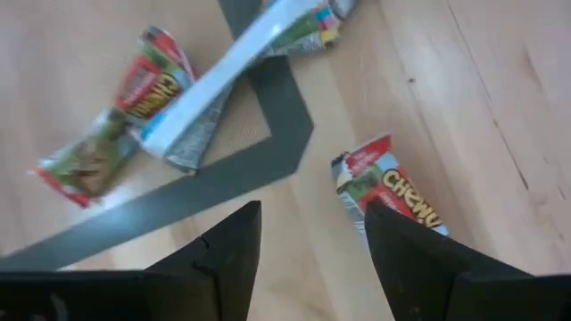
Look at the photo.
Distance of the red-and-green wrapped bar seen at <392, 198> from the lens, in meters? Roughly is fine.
Roughly 0.13 m.

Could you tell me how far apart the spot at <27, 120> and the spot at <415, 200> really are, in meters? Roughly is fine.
It comes to 0.27 m.

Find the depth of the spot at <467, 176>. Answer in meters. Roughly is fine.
Maybe 0.14 m.

